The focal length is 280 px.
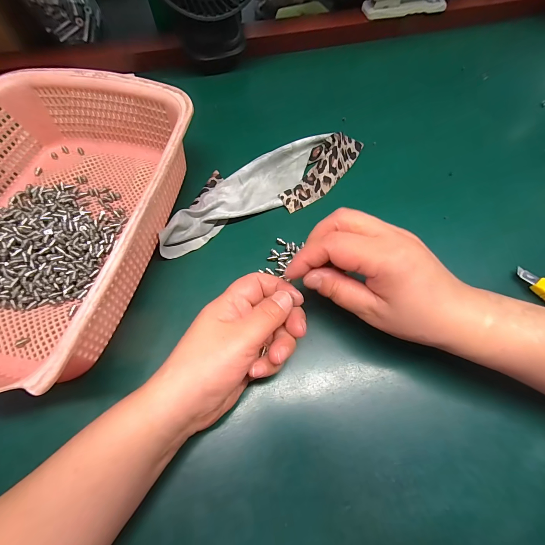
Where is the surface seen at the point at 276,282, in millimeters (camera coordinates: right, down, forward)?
(3, 8, 221)

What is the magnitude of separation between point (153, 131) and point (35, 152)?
0.462 feet

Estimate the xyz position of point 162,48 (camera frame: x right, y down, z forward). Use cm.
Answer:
(-16.6, -33.9, 43.0)

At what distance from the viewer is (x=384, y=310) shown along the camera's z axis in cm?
18.6

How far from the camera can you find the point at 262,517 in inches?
7.47

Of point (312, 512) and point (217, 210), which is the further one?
point (217, 210)

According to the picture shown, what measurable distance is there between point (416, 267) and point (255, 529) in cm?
19.9

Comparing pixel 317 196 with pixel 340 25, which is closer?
pixel 317 196

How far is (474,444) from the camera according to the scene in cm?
21.1

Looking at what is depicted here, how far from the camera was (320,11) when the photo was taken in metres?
0.46

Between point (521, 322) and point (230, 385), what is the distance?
7.36 inches

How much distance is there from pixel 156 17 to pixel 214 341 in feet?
1.74

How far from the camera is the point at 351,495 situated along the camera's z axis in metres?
0.20

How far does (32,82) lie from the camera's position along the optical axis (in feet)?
0.94

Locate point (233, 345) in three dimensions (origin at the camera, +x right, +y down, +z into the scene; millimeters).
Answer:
(-24, 46, 178)

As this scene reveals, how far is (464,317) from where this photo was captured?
0.18 m

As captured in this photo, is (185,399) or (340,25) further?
(340,25)

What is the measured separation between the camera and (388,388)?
22.7cm

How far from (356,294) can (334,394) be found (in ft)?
0.28

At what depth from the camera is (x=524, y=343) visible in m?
0.17

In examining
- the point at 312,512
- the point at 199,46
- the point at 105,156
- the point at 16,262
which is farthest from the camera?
the point at 199,46

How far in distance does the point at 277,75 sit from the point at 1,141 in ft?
1.32

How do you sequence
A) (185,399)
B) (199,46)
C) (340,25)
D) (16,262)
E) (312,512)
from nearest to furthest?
(185,399) < (312,512) < (16,262) < (199,46) < (340,25)
